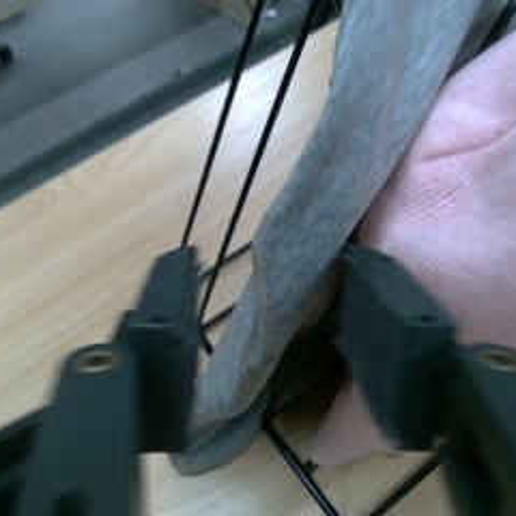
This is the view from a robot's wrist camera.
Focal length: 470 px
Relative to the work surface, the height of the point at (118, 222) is 0 millimetres.
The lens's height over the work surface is 243 millimetres.
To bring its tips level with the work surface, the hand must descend 145 millimetres.
